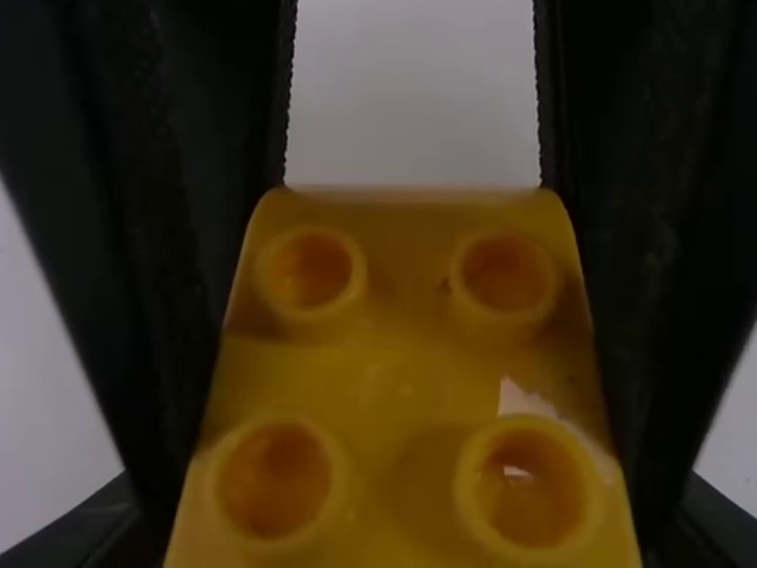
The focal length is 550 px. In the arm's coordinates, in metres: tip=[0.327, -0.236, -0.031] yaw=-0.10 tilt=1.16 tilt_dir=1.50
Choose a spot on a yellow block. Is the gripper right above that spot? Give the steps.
Yellow block: at (339, 391)
Going straight down, the gripper lands at: (402, 434)
Offset right in the image ≈ -0.004 m
Offset up in the image ≈ -0.010 m (as if seen from straight overhead; perspective puts the point's pixel above the landing spot)
Image right, in the arm's axes = (cos(yaw), sin(yaw)) = (cos(-0.10), sin(-0.10)) = (0.995, -0.100)
Image up, in the arm's axes = (-sin(yaw), cos(yaw)) = (0.100, 0.995)
Move = offset right * image right + offset up * image up = -0.004 * (0.995, -0.100) + (-0.010) * (0.100, 0.995) = (-0.005, -0.010) m
Target = tip + move = (0.327, -0.236) + (-0.005, -0.010) = (0.322, -0.246) m
Distance to move = sqrt((-0.005)^2 + (-0.010)^2) = 0.011 m
Lined up (within 0.02 m)? 0.011 < 0.02, so yes
